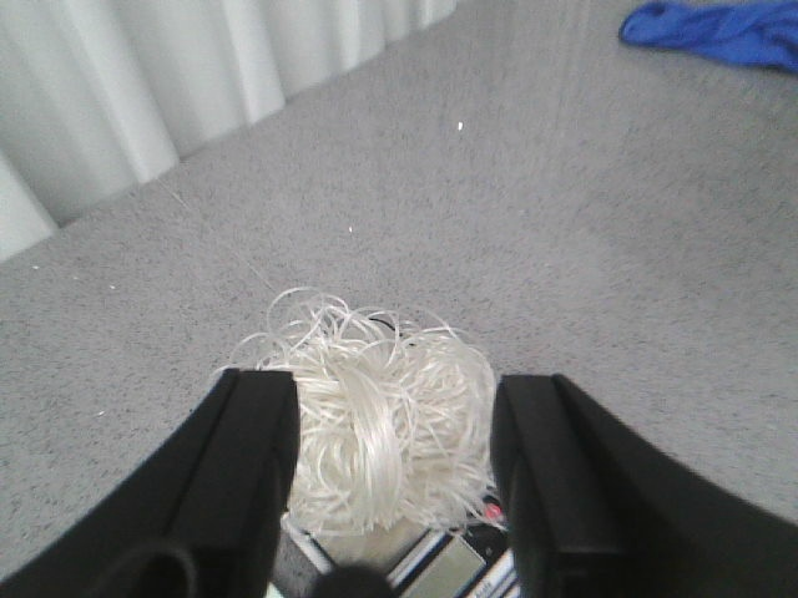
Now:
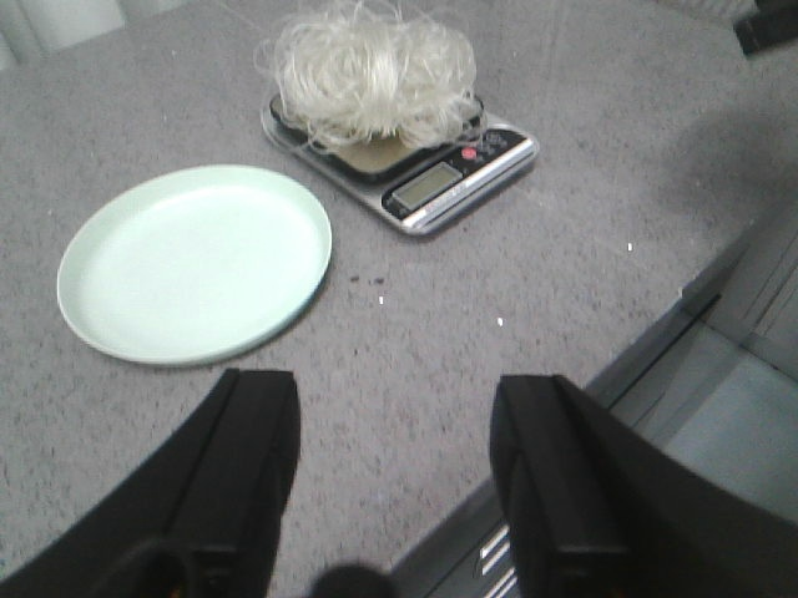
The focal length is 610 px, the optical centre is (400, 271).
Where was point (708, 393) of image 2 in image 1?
hidden
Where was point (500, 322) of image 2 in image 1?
out of view
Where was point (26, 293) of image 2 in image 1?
out of view
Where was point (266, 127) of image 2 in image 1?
hidden
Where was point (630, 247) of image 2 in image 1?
out of view
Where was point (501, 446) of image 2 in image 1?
on the gripper
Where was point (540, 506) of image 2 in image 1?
on the gripper
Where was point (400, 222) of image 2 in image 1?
out of view
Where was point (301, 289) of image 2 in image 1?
out of view
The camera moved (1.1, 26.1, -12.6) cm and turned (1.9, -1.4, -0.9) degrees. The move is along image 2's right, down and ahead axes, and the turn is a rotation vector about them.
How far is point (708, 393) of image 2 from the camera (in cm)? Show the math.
Same point in image 1: hidden, so can't triangulate
Depth by eye ≈ 138.3 cm
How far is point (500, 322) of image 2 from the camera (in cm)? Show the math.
Same point in image 1: out of view, so can't triangulate
Depth by eye ≈ 39.5 cm
